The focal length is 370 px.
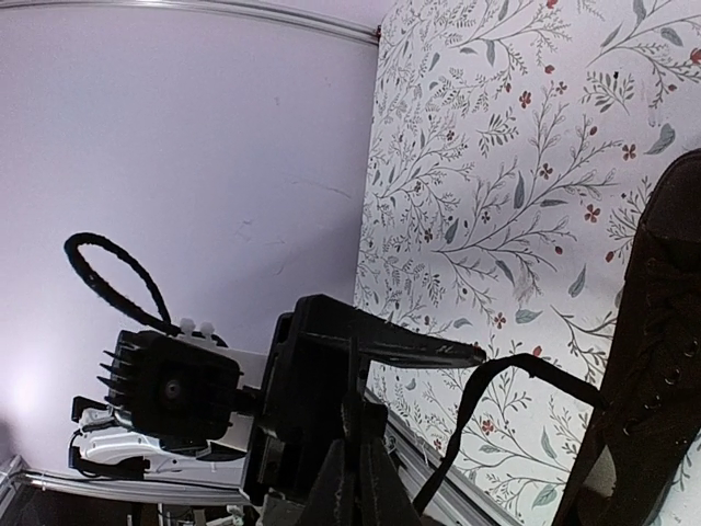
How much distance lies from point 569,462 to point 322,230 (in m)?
0.596

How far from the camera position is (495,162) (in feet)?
1.133

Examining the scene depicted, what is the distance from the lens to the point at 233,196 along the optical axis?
26.32 inches

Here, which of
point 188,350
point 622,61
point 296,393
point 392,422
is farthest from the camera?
point 392,422

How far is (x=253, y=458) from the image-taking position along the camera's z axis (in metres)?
0.162

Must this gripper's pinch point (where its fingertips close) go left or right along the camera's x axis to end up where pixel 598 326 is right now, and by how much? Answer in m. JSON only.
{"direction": "right", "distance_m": 0.174}

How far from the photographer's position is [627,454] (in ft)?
0.437

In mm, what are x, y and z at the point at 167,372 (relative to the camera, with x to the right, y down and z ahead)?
(-65, 39, 116)

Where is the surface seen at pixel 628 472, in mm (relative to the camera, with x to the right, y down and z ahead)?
(139, 106, 131)

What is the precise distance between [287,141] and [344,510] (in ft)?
2.301

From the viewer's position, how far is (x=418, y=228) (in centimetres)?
48.3

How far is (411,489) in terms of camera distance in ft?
1.386

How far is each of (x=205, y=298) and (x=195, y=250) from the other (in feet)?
0.302

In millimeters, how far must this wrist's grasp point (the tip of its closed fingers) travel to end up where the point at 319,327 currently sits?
78

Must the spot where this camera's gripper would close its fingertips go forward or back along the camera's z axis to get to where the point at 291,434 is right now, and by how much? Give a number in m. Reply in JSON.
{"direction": "forward", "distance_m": 0.063}

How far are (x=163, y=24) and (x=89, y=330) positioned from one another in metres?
0.620

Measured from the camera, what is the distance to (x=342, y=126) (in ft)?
2.391

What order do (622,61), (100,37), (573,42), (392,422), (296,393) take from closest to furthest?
(296,393), (622,61), (573,42), (392,422), (100,37)

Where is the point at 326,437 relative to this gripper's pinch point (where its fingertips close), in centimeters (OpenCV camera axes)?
(-1.3, 3.3, 7.3)

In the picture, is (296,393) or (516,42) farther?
(516,42)

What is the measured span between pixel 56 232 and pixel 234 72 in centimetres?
46.4

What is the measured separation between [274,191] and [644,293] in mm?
634

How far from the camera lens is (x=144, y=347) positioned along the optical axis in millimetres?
109

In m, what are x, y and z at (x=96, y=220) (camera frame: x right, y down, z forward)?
(-0.471, -0.074, 0.578)

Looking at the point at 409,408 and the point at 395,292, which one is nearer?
the point at 409,408

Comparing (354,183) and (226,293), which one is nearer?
(226,293)

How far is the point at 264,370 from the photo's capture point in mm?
205
